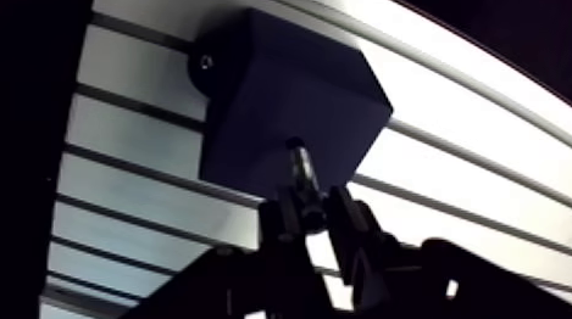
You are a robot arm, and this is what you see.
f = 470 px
camera to the dark block near (288, 96) distance pls
No need to be exact.
Answer:
0.21 metres
For the log: distance between the dark block near (288, 96) and the bolt near (303, 169)? No need to be exact.
Answer:
0.04 metres
Does the surface at (405, 45) or the bolt near (303, 169) sit farther from the camera?
Answer:
the surface at (405, 45)
I'd like the distance from the camera to the surface at (175, 89). No need to be exact.
Answer:
0.28 metres
What's the camera depth reading for the surface at (117, 15)? No need to be exact.
Answer:
0.25 metres
the camera and the surface at (514, 73) less than 0.1 metres apart?
Answer:
no
quick check: the surface at (321, 238) or the surface at (320, 112) closer to cam?
Answer:
the surface at (320, 112)
